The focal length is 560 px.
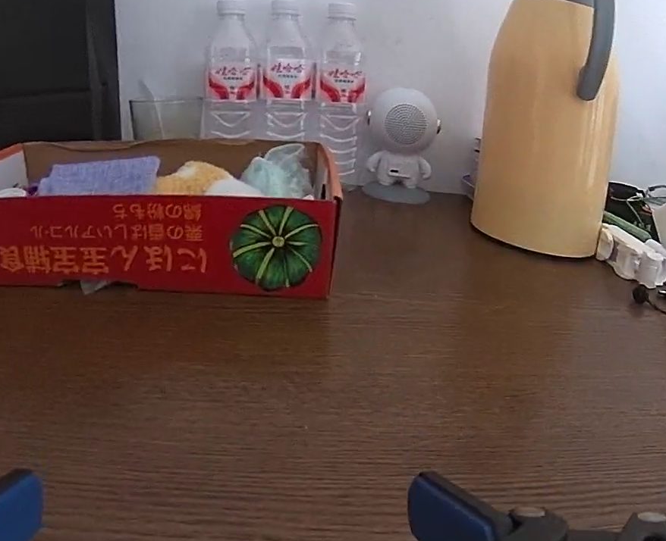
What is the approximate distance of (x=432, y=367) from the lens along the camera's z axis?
32.1cm

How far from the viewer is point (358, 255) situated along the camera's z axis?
47.8 centimetres

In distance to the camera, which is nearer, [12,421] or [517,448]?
[12,421]

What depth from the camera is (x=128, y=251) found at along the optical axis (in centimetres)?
36.3

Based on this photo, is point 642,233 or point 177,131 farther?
point 177,131

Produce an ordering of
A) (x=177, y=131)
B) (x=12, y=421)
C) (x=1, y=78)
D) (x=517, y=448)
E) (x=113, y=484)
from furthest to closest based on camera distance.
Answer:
1. (x=177, y=131)
2. (x=1, y=78)
3. (x=517, y=448)
4. (x=12, y=421)
5. (x=113, y=484)

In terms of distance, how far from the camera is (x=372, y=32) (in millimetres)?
655

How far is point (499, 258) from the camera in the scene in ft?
1.671

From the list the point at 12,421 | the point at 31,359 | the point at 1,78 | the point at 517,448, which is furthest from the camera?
the point at 1,78

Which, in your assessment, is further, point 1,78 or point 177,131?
point 177,131

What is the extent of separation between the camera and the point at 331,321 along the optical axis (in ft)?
1.178

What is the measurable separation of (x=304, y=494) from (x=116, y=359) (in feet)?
0.464

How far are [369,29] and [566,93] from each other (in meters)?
0.276

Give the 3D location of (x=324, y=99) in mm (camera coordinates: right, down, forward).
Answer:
(-5, -197, 630)

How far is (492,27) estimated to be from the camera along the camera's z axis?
2.178ft

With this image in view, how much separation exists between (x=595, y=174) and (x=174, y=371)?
0.432 m

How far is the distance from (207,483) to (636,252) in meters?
0.458

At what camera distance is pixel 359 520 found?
207mm

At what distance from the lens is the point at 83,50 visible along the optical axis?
520 mm

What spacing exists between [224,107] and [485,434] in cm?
48.5

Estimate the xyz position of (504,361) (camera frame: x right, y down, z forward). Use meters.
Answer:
(0.107, 0.053, 0.335)

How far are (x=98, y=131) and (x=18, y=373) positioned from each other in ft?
1.243

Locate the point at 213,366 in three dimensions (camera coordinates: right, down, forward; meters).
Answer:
(-0.065, 0.052, 0.299)
